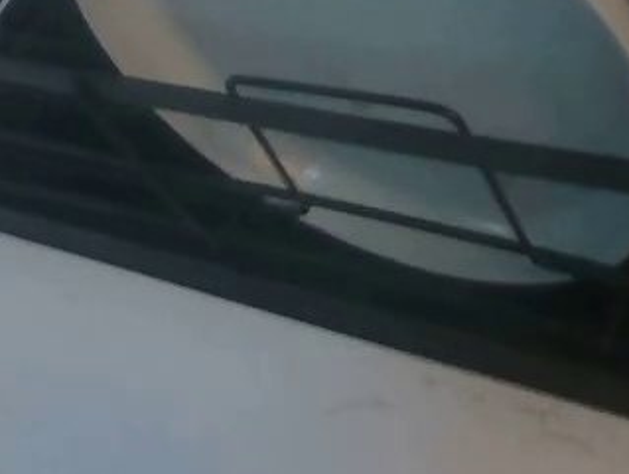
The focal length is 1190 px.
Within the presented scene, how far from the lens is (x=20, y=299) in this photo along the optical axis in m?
0.51

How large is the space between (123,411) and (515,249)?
0.554 ft

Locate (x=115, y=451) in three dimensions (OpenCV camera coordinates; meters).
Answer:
(-0.072, 0.078, 0.442)

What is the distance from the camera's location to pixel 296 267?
43.1cm

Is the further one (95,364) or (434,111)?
(95,364)

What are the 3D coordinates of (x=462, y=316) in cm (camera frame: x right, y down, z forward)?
(4.9, 2.7, 39.2)

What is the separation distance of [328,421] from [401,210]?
0.08 metres

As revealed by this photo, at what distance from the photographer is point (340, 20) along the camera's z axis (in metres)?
0.34

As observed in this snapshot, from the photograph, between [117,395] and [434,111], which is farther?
[117,395]

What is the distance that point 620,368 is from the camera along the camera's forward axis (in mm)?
356

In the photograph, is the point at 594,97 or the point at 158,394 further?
the point at 158,394

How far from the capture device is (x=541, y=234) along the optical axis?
1.200 feet

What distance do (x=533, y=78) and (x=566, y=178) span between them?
1.88 inches

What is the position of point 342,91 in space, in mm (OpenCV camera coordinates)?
(8, -44, 357)

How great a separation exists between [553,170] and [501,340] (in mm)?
112

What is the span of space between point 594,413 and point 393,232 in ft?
0.29

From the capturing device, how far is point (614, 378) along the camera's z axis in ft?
1.18

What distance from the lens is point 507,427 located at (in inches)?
15.12

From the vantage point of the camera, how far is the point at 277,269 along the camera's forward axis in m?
0.43

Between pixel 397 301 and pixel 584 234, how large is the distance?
0.254 feet

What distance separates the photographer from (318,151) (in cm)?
39.9
